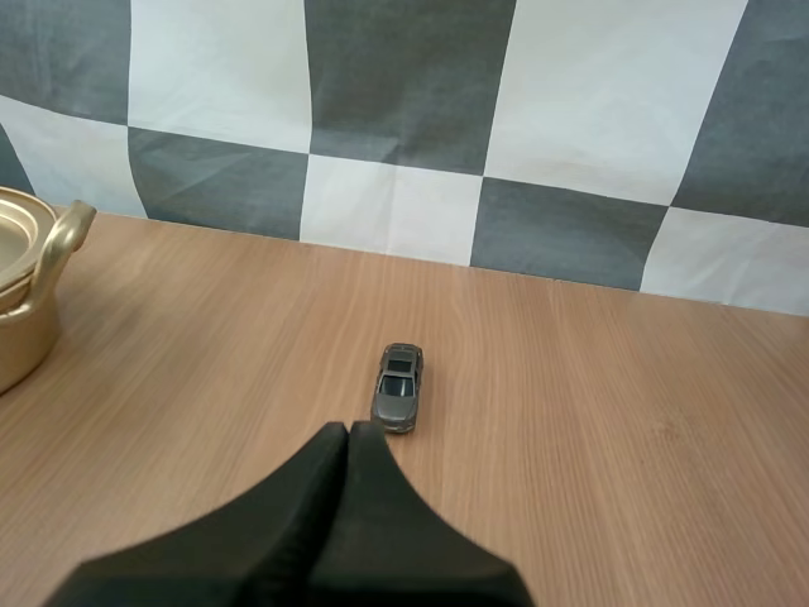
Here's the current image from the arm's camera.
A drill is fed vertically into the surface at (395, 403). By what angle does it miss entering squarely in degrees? ~14 deg.
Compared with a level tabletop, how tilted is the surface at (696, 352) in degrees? ~0 deg.
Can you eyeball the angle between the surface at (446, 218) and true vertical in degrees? ~22 deg.
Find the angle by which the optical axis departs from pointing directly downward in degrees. ~55 deg.
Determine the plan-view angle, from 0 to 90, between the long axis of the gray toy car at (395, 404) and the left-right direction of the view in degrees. ~84 deg.
